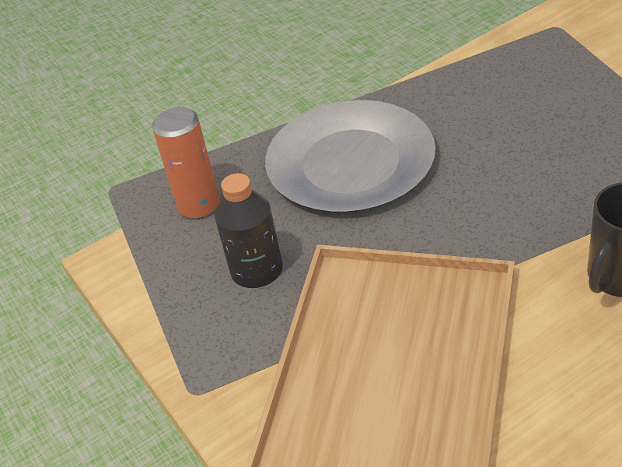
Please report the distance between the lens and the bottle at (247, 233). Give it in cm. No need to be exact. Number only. 100
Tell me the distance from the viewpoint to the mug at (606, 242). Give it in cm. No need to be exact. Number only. 93
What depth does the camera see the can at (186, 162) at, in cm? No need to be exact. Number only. 109
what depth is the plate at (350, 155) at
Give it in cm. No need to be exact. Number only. 120
